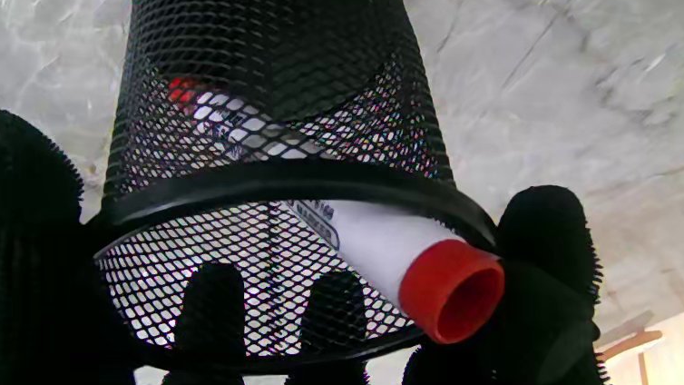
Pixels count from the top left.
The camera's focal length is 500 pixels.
The camera depth at the marble table near (659, 100) is 21.2 cm.
Seen from the camera, pixel (640, 142) lies at a depth of 23.2 cm.
Seen from the camera, pixel (620, 327) lies further off than pixel (444, 28) by about 26.7 cm.
Comparing how far pixel (416, 29) and pixel (537, 111) are from the camera, the farther is pixel (537, 111).
Between pixel (514, 135) and pixel (454, 44), the one that lies farther from the camera is pixel (514, 135).
distance from pixel (416, 29) to the marble table near (659, 100) is roughly 11.3 cm
The actual distance between pixel (620, 327) and pixel (640, 142) is close to 27.5 cm.
